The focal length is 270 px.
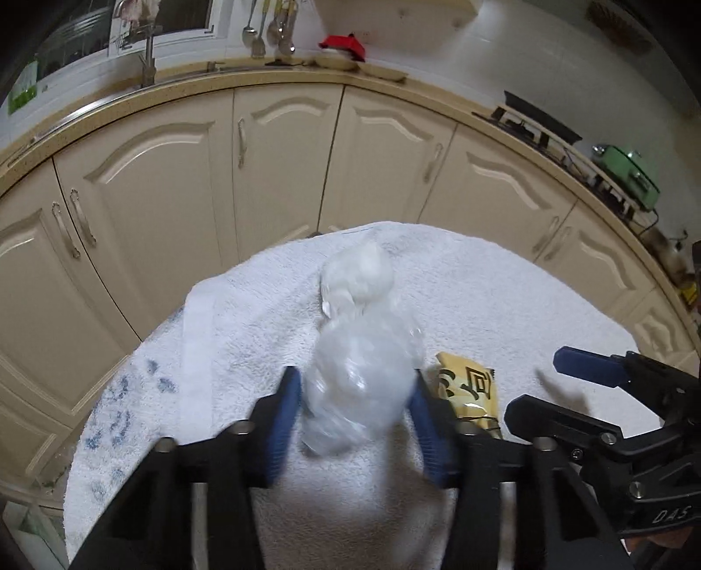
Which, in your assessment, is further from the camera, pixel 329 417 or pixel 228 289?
pixel 228 289

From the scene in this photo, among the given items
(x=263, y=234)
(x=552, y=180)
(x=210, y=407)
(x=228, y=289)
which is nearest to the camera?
(x=210, y=407)

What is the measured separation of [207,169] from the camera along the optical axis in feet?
1.91

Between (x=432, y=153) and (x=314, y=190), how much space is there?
18.72 inches

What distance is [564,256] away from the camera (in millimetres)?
694

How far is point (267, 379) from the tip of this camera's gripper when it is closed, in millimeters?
61

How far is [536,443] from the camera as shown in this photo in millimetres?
68

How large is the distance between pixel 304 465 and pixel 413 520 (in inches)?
2.71

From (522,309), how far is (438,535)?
227 mm

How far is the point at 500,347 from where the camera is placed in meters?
0.22

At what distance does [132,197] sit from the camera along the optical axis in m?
0.44

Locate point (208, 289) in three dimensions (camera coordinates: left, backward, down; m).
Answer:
(0.110, -0.195, -0.012)

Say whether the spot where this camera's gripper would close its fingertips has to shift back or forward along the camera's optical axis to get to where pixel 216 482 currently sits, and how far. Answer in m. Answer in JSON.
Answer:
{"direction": "back", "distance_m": 0.074}

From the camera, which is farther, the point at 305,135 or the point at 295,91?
the point at 305,135

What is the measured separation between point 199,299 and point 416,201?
860mm

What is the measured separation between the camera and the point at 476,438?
76 mm

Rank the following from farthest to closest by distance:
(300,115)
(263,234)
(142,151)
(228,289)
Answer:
(263,234) > (300,115) > (142,151) > (228,289)

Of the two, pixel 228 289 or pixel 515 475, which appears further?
pixel 228 289

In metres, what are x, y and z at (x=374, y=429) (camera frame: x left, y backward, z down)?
(-0.009, -0.117, 0.055)

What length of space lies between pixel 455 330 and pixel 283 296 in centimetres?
13.5

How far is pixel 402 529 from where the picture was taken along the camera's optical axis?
117 mm

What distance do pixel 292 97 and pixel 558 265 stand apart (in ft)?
3.11

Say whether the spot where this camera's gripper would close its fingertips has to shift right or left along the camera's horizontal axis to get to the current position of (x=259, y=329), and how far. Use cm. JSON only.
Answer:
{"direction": "left", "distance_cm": 6.3}

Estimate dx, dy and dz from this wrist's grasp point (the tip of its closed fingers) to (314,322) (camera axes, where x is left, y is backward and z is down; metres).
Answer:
(0.026, -0.062, -0.023)

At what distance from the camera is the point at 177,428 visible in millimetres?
129

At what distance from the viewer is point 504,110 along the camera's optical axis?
736mm

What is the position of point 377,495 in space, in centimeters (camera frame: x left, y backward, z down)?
(-1.2, -13.0, 10.4)
